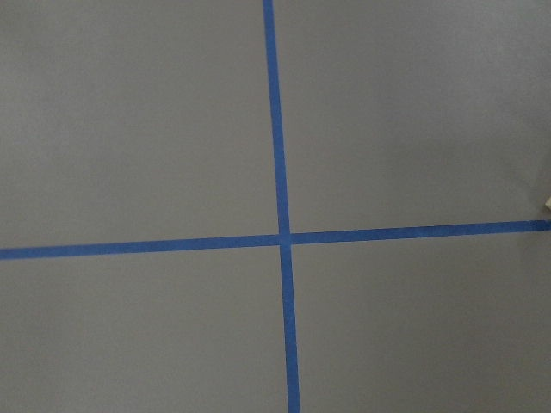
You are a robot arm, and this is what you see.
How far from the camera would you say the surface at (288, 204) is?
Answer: 0.358 m
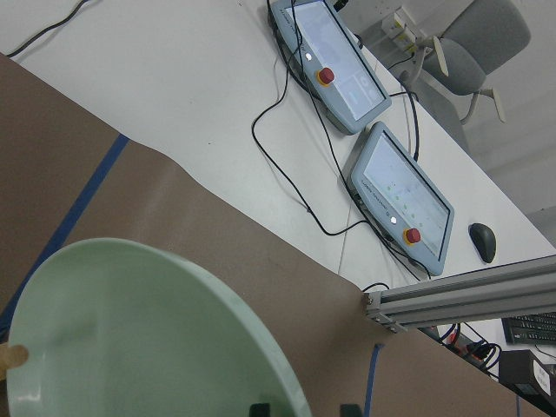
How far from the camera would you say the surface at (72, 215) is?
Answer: 0.343 m
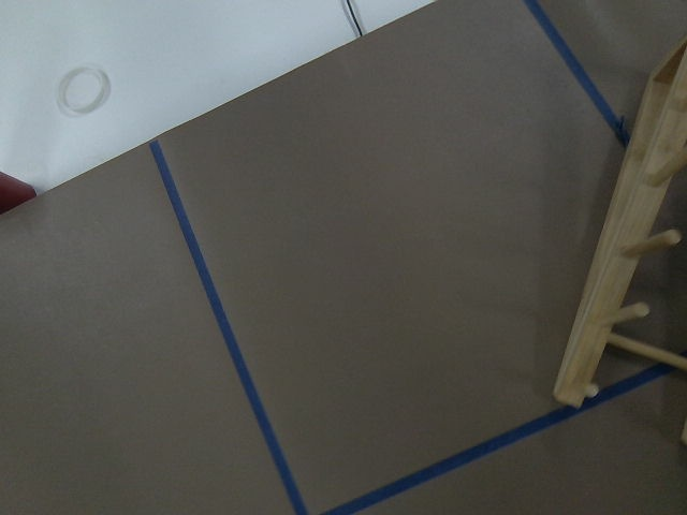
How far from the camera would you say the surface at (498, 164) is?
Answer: 0.454 m
